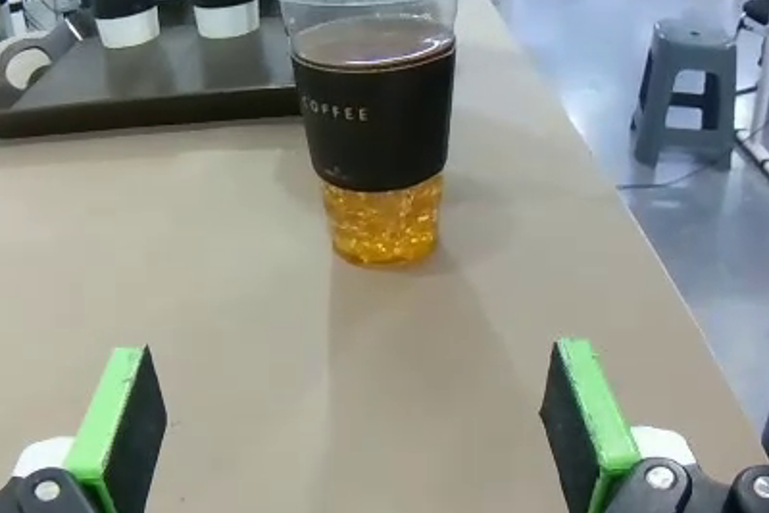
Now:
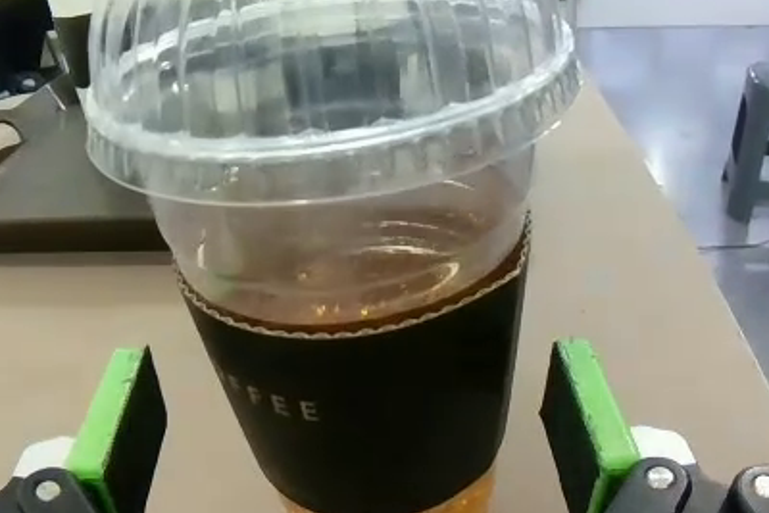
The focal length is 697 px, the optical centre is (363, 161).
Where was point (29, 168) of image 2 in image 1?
[68, 81]
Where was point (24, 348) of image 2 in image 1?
[112, 186]
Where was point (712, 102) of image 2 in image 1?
[621, 58]
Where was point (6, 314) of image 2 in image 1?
[88, 169]
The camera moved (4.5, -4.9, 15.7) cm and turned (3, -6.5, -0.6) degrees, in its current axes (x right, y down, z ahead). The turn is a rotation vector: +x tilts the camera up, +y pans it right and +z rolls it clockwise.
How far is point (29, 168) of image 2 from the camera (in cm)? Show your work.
Match in image 1: (68, 81)
Lens distortion: too large to triangulate
Depth ≈ 47.4 cm
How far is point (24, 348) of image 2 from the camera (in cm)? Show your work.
Match in image 1: (112, 186)
Lens distortion: too large to triangulate
Depth ≈ 28.9 cm
